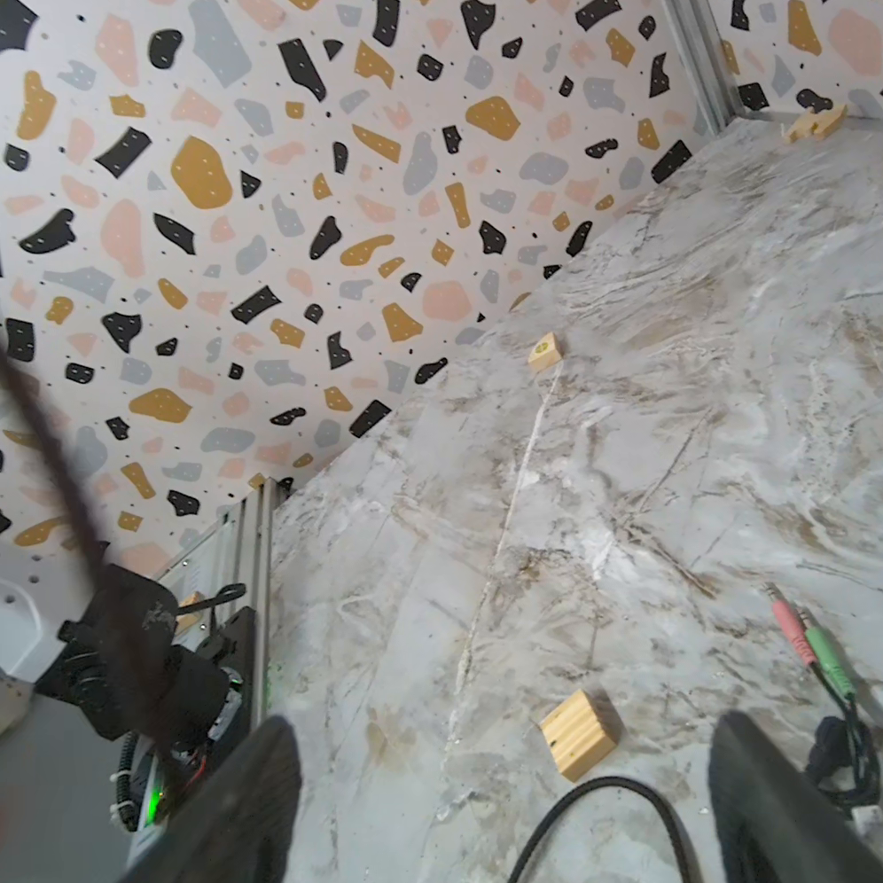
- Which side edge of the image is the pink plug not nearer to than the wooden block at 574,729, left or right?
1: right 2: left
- 2
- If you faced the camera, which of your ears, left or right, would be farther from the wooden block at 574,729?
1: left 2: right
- 2
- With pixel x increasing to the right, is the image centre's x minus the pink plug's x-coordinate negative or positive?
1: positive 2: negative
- 2
